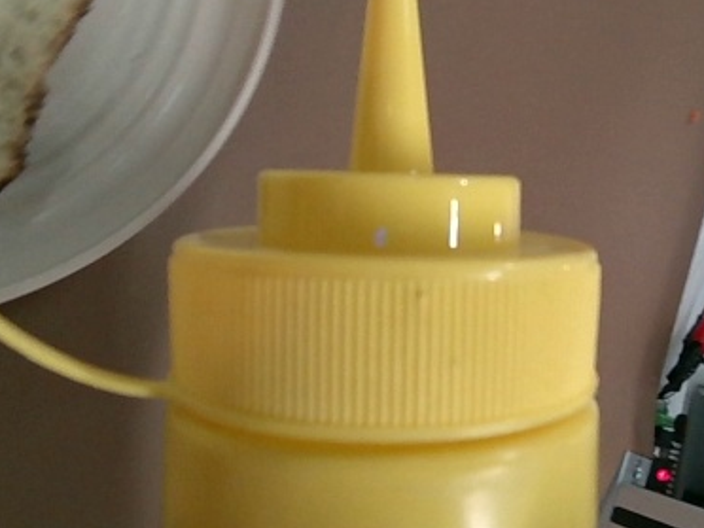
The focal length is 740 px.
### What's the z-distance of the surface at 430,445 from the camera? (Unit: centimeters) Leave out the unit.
7.8

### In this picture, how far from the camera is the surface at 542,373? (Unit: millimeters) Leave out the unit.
82

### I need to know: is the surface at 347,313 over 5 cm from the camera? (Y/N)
Y

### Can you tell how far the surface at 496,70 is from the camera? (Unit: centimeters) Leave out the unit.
31.2

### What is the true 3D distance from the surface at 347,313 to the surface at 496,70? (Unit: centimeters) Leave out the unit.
26.0

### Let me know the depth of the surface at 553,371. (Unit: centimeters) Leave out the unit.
8.3

